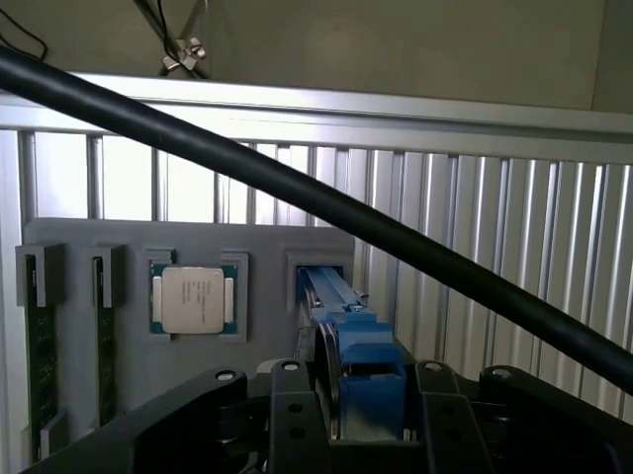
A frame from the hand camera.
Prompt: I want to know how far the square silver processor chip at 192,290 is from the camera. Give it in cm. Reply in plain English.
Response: The camera is separated from the square silver processor chip at 192,290 by 24.3 centimetres.

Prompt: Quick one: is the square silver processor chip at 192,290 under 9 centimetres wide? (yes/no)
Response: yes

